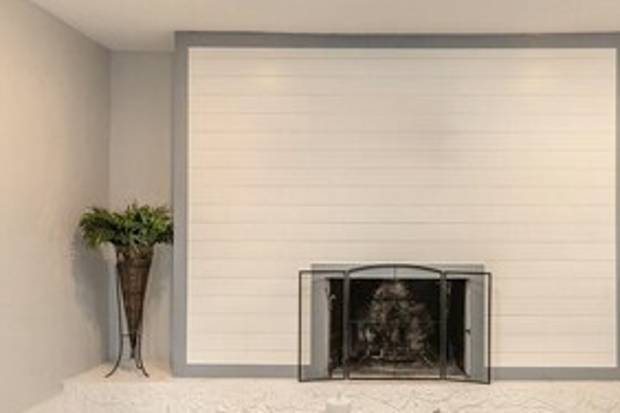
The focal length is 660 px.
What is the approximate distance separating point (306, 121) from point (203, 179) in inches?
31.7

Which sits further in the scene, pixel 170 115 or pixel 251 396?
pixel 170 115

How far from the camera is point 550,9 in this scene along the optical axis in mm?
3814

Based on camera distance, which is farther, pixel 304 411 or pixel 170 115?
pixel 170 115

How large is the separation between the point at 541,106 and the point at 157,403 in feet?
10.6

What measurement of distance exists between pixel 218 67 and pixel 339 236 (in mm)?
1419

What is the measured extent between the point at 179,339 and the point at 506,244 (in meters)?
2.31

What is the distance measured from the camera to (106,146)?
527 cm

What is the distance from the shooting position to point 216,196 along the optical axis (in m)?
4.62

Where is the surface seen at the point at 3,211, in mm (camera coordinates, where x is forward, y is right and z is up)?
(3925, -1672, -35)

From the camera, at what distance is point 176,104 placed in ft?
15.3

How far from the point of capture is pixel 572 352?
167 inches

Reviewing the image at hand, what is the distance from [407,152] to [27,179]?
92.8 inches

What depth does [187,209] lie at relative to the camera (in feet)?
15.2

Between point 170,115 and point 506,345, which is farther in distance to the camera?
point 170,115

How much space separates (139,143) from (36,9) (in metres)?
1.30

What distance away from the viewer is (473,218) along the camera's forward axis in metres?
4.38

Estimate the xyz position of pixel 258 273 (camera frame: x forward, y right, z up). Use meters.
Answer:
(4.57, -0.33, -0.46)

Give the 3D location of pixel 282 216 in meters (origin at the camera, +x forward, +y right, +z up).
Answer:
(4.57, -0.16, -0.07)

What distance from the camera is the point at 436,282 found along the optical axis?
4.40 meters

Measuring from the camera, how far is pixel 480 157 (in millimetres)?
4391
